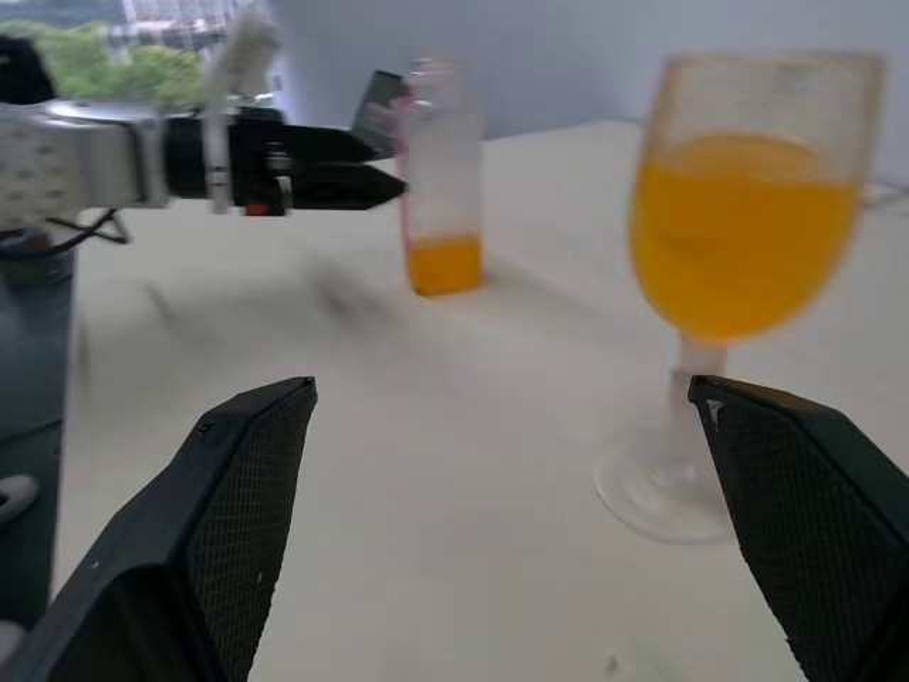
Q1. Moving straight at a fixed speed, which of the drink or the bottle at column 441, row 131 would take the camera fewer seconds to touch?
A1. the drink

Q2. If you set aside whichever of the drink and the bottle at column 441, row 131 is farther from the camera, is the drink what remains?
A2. yes

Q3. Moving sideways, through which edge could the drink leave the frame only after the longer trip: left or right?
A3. left

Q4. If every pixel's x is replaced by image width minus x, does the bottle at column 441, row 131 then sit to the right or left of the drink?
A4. right

